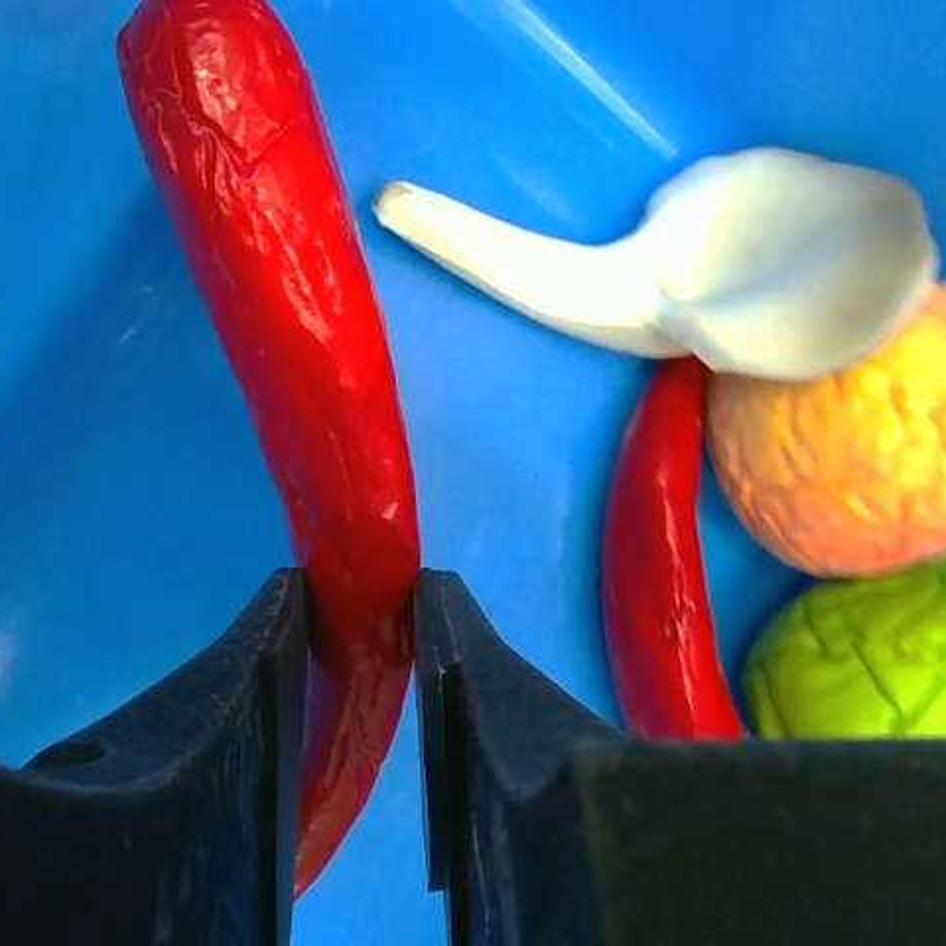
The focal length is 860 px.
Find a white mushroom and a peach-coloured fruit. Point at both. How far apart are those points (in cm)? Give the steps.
White mushroom: at (767, 274), depth ~ 16.5 cm
Peach-coloured fruit: at (883, 458), depth ~ 16.2 cm
Gap across the image ~ 4.1 cm
Depth gap = 16.5 - 16.2 = 0.3 cm
Total distance = sqrt(gap across the image**2 + depth gap**2) = sqrt(4.1**2 + 0.3**2) = 4.1 cm
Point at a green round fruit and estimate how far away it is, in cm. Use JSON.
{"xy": [913, 651], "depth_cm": 17.9}
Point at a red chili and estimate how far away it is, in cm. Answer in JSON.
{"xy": [659, 621], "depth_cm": 18.8}
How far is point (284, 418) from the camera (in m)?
0.124
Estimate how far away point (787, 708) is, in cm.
19.5
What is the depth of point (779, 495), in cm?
17.7
